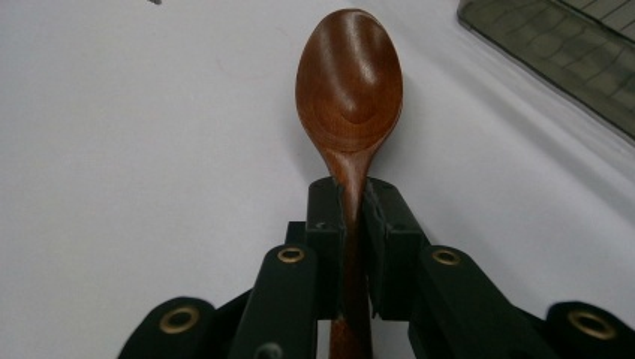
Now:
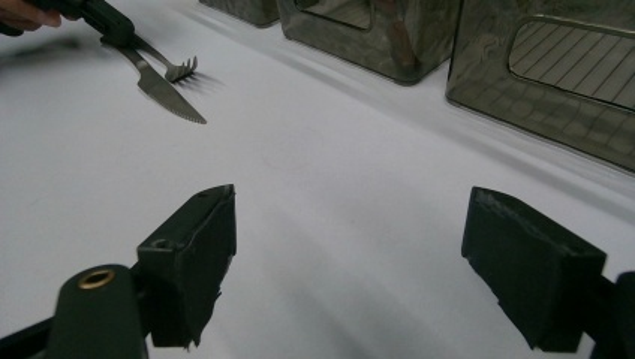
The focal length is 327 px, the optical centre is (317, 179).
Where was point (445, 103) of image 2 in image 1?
[454, 23]
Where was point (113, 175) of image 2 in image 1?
[44, 53]
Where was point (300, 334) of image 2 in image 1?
[209, 271]
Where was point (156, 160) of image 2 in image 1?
[96, 43]
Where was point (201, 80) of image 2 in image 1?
out of view
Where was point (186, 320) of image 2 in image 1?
on the gripper
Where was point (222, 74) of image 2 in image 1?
out of view
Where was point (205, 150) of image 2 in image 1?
[155, 38]
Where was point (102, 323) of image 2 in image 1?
on the gripper
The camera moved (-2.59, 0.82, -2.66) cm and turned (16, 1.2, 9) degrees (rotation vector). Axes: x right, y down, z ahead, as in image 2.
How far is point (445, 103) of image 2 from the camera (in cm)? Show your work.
In image 1: (454, 23)
Lens distortion: small
Without the rotation = (454, 23) rotated by (-16, -1.2, -9) degrees = (417, 108)
Disparity in x = 417 - 445 = -28 px
Pixels from centre = 417 - 317 = 100 px
Depth = (focal length * move right - pixels from centre * move ahead) / disparity = (327 * (-2.59) - 100 * (-2.66)) / (-28) = (-846.93 - (-266)) / (-28) = -580.93 / (-28) = 20.7 cm
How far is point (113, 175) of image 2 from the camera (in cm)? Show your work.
In image 1: (44, 53)
Lens distortion: small
Without the rotation = (44, 53) rotated by (-16, -1.2, -9) degrees = (37, 191)
Disparity in x = 37 - 113 = -76 px
Pixels from centre = 37 - 317 = -280 px
Depth = (focal length * move right - pixels from centre * move ahead) / disparity = (327 * (-2.59) - (-280) * (-2.66)) / (-76) = (-846.93 - 744.8) / (-76) = -1591.73 / (-76) = 20.9 cm
